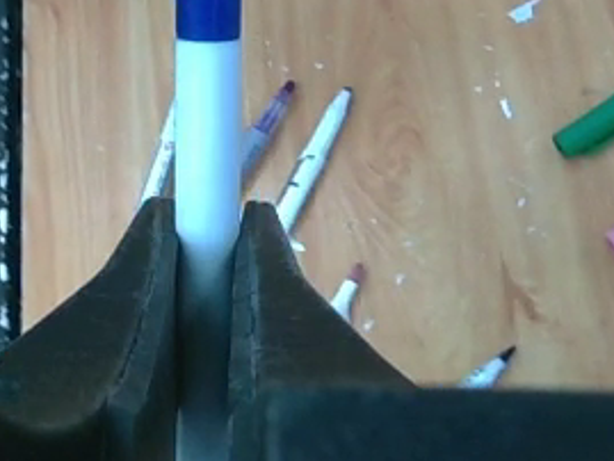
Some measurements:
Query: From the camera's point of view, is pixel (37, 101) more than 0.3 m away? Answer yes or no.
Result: Yes
